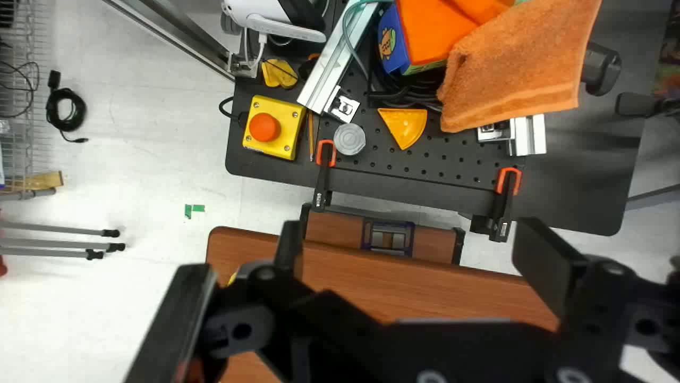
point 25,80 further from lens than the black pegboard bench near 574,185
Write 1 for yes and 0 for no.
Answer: 1
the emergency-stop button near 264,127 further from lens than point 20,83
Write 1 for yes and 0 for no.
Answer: 0
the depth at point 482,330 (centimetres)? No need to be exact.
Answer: 9 centimetres
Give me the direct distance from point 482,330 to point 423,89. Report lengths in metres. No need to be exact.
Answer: 0.49 metres
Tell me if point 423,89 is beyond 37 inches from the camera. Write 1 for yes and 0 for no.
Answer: 0
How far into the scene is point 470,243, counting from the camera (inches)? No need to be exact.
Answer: 52 inches
